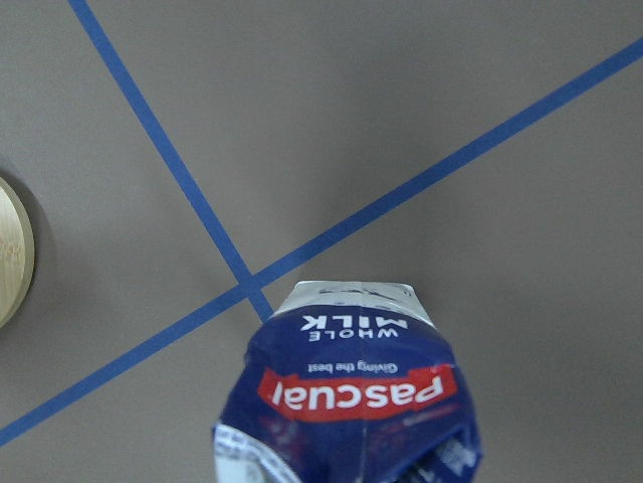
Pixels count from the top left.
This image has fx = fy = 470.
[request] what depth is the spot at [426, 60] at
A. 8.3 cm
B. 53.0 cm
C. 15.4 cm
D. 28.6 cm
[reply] D
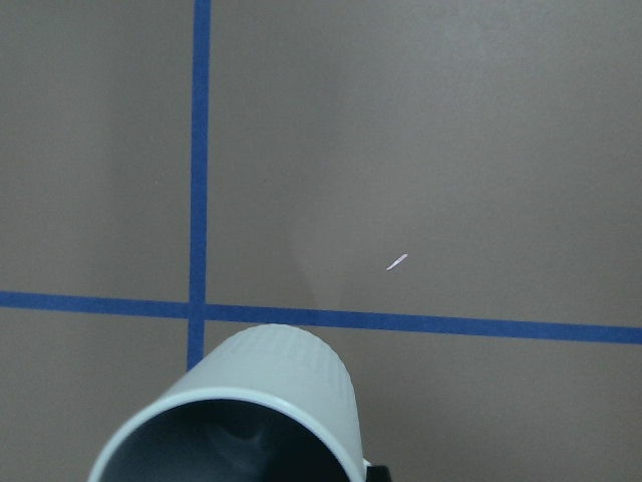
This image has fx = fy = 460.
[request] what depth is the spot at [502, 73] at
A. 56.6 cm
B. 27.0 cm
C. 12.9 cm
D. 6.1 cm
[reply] B
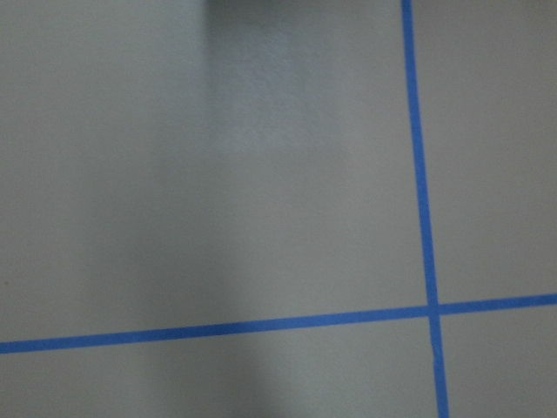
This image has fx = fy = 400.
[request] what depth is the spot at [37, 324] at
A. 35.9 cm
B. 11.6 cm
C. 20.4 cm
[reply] A
